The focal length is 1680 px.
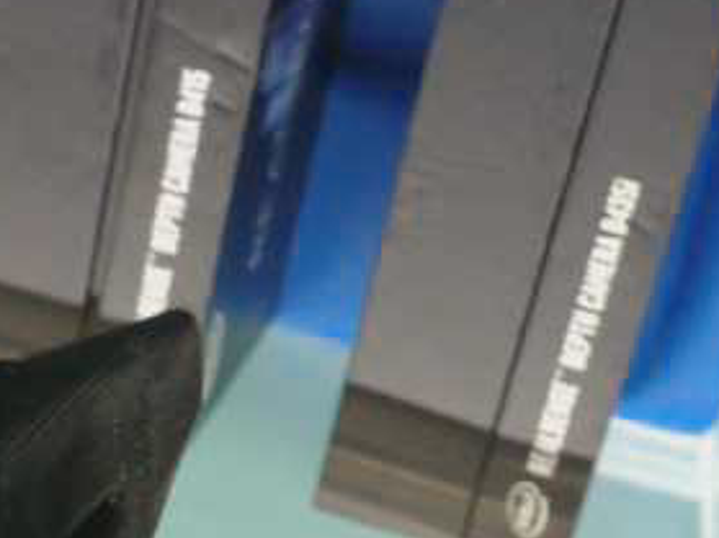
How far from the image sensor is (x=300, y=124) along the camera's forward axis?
1.231 feet

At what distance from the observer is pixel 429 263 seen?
1.030 feet

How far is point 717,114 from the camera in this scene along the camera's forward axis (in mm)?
381

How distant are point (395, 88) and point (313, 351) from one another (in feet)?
0.225

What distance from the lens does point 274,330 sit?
1.378 feet

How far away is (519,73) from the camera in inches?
11.76

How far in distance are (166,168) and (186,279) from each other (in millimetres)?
23

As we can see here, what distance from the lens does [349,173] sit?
1.334 feet

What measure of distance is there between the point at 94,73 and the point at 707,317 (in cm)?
16.1

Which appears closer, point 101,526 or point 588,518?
point 101,526

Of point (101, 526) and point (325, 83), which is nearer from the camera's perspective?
point (101, 526)

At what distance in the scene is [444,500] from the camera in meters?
0.328

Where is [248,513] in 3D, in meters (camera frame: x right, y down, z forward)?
(-0.023, 0.051, 0.352)

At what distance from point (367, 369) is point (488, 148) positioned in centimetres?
5.0

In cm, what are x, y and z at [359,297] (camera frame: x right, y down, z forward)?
(0.0, 0.7, 41.5)

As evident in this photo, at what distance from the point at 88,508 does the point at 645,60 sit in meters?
0.183

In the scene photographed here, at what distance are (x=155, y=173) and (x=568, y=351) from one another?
8.5 centimetres

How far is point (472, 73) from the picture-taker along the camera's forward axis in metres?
0.301

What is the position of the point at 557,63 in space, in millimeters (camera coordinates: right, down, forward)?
(35, -37, 296)

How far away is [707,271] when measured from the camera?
15.44 inches
